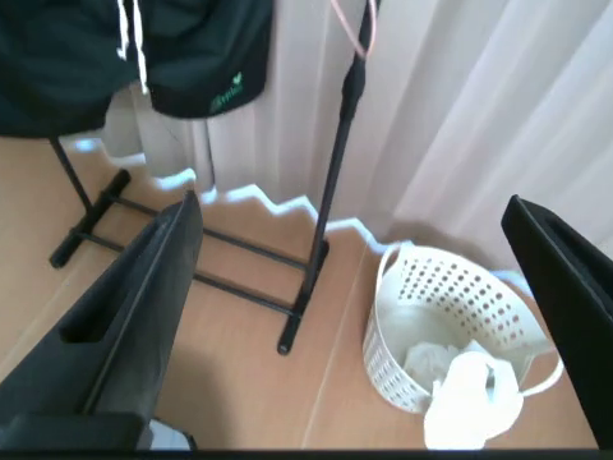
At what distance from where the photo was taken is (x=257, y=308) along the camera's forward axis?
127.6 centimetres

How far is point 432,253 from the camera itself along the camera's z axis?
108.3 cm

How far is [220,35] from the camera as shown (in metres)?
0.723

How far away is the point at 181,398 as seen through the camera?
1.115 meters

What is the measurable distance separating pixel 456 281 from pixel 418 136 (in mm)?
423

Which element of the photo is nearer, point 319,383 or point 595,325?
point 595,325

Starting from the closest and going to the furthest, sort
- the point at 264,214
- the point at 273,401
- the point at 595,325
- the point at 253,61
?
the point at 595,325
the point at 253,61
the point at 273,401
the point at 264,214

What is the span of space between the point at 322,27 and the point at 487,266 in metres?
0.948

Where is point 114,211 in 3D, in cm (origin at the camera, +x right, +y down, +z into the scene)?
(-63.3, -6.2, 137.8)

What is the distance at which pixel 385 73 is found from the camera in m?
0.939

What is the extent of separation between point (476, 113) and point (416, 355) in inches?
27.72

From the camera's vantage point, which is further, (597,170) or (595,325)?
(597,170)

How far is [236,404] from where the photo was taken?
1127 millimetres

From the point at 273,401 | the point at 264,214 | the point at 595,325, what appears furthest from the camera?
the point at 264,214

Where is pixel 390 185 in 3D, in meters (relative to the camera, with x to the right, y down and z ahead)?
(0.255, -0.135, 1.248)

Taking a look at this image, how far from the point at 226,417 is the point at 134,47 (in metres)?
0.908

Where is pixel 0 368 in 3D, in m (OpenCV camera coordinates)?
(-0.784, 0.356, 1.074)

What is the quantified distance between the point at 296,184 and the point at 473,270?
625mm

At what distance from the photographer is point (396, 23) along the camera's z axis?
833mm

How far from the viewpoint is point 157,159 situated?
140.0 centimetres

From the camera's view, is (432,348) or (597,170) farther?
(432,348)

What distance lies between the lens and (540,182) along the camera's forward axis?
1.026 m

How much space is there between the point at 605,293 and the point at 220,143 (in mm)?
1254
